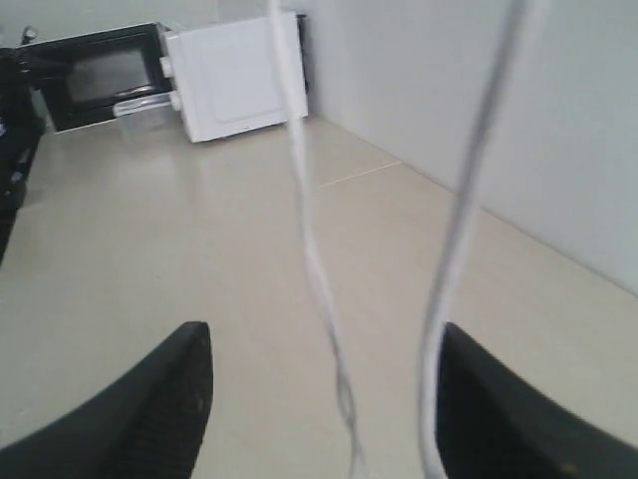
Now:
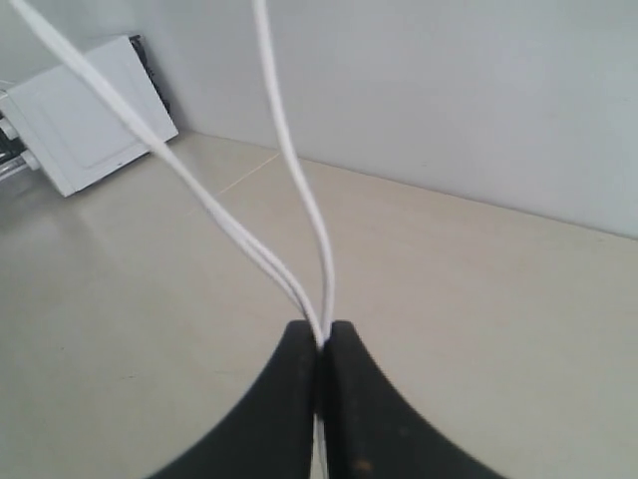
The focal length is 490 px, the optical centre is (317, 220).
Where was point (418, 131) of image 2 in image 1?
[558, 186]
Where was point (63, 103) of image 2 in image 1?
[220, 58]
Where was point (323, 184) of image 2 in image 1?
[436, 207]
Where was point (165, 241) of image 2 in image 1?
[271, 211]
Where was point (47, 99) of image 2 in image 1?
[208, 50]
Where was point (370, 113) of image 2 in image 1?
[512, 153]
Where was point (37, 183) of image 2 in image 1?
[170, 122]
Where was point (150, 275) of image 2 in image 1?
[249, 237]
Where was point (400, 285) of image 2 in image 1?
[491, 333]
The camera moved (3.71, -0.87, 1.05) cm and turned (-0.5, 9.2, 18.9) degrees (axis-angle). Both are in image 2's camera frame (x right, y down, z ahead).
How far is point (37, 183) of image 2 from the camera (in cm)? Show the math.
In image 1: (170, 122)
Lens distortion: small
Without the rotation = (170, 122) rotated by (0.5, -9.2, -18.9) degrees = (53, 181)
Parallax in x = 53 - 37 = 16 px
Pixels from centre = 53 - 317 = -264 px
Depth = (focal length * move right - pixels from centre * move ahead) / parallax = (490 * 3.71 - (-264) * 1.05) / 16 = (1817.9 - (-277.2)) / 16 = 2095.1 / 16 = 130.9 cm
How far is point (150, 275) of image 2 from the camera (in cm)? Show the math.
In image 1: (249, 237)
Lens distortion: small
Without the rotation = (249, 237) rotated by (0.5, -9.2, -18.9) degrees = (177, 268)
Parallax in x = 177 - 150 = 27 px
Pixels from centre = 177 - 317 = -140 px
Depth = (focal length * move right - pixels from centre * move ahead) / parallax = (490 * 3.71 - (-140) * 1.05) / 27 = (1817.9 - (-147)) / 27 = 1964.9 / 27 = 72.8 cm
